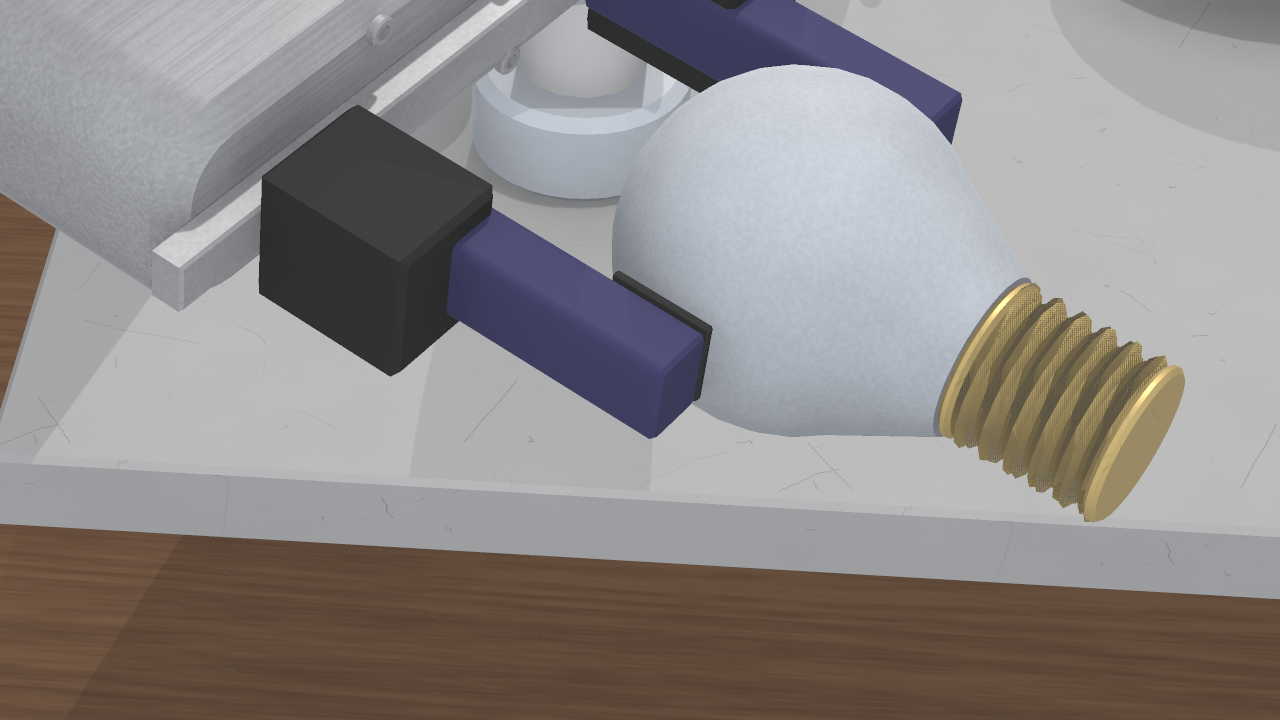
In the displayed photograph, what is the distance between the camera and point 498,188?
1.108 meters

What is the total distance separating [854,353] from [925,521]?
0.550 m

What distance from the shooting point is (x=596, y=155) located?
1.087 m

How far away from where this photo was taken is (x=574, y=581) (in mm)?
2118

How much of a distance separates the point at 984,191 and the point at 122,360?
0.995 feet

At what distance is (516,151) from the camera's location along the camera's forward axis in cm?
109.4

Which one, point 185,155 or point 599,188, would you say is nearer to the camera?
point 185,155

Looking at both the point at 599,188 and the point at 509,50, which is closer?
the point at 509,50

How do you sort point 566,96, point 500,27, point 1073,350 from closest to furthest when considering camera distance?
1. point 1073,350
2. point 500,27
3. point 566,96

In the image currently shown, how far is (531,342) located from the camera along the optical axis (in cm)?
45.4

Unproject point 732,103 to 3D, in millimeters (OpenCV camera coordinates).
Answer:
(13, -36, 455)

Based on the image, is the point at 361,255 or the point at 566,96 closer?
the point at 361,255

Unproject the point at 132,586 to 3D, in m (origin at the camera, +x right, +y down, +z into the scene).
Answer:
(-0.331, 0.148, 2.100)

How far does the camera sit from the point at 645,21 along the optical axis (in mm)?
505

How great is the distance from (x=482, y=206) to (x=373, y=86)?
3.5 centimetres

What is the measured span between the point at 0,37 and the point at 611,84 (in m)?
0.637

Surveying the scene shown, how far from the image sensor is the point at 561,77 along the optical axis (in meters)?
1.087

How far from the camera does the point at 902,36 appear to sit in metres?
1.188

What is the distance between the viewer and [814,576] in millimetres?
2130

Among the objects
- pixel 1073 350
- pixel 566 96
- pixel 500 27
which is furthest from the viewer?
pixel 566 96

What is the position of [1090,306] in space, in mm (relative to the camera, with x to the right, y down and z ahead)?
(150, -18, 1069)

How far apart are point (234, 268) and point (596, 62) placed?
63.0cm

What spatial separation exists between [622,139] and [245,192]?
2.069ft
